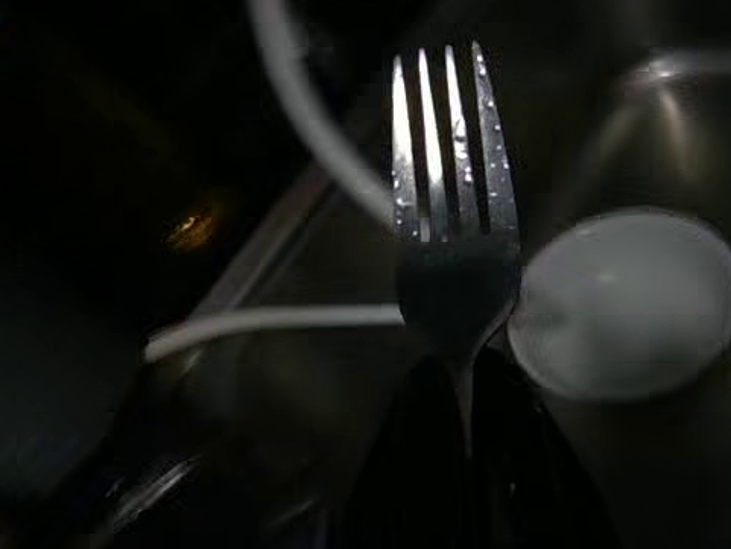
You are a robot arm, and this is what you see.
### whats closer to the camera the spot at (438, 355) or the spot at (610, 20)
The spot at (438, 355)

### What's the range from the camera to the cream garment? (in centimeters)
No cream garment in view

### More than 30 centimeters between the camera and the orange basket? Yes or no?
No orange basket in this image

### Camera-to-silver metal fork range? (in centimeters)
About 11.0 centimeters

